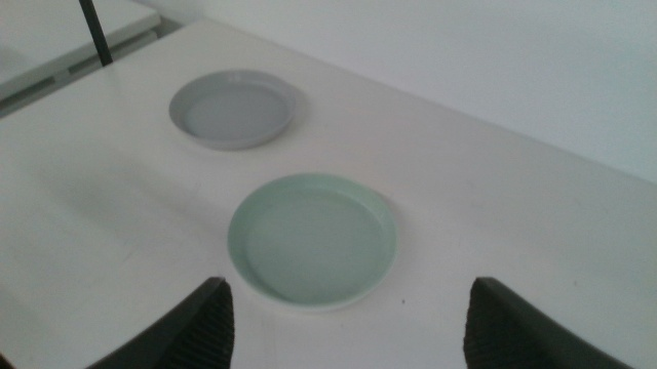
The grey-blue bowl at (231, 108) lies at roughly 70.8 cm from the camera.
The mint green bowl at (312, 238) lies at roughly 52.4 cm from the camera.
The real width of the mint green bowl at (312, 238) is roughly 18.5 cm.
